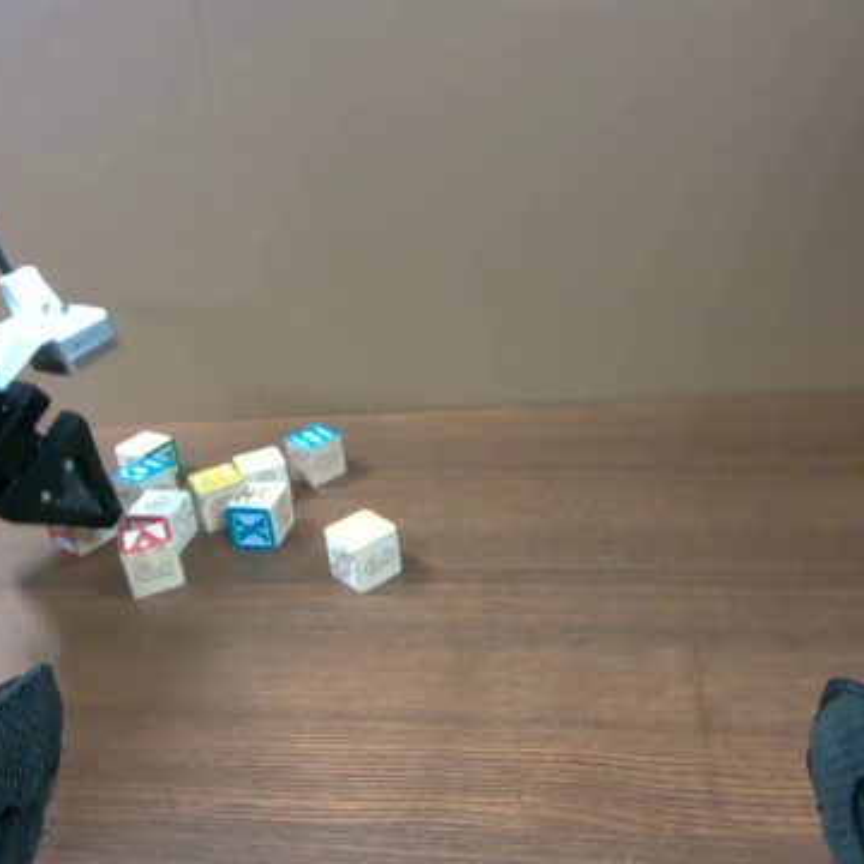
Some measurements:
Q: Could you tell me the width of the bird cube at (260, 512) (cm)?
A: 3.9
